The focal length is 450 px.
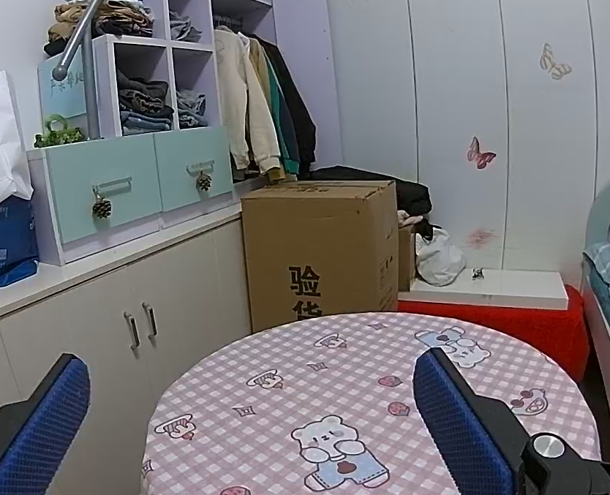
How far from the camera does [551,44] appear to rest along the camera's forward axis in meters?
1.515

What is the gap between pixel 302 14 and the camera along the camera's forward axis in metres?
1.826

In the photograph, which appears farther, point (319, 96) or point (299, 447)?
point (319, 96)

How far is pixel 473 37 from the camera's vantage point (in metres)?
1.642

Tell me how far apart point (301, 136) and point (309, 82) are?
338 millimetres

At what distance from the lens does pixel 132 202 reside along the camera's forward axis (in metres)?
1.192

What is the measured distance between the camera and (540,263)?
70.19 inches

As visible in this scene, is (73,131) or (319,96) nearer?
(73,131)

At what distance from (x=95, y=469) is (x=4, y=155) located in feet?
2.664

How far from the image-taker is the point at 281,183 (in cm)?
168.3

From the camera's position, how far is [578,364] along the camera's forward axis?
1.455 m

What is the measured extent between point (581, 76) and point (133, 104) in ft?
5.544

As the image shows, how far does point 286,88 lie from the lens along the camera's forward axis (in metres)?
1.729

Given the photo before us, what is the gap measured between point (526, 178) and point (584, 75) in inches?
20.27

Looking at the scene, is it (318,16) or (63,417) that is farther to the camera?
(318,16)

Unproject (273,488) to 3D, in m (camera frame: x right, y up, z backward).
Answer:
(-0.026, -0.248, -0.414)

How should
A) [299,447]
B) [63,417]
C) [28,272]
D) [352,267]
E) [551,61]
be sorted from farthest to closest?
[551,61] → [352,267] → [28,272] → [299,447] → [63,417]

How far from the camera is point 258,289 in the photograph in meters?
1.527

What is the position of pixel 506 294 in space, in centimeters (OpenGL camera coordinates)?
(77.4, -18.1, -159.9)

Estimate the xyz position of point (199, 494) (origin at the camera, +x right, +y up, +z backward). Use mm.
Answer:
(-101, -254, -402)

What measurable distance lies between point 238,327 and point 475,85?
4.428 ft

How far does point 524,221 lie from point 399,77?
81.7cm

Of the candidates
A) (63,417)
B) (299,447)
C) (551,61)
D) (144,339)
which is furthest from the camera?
(551,61)
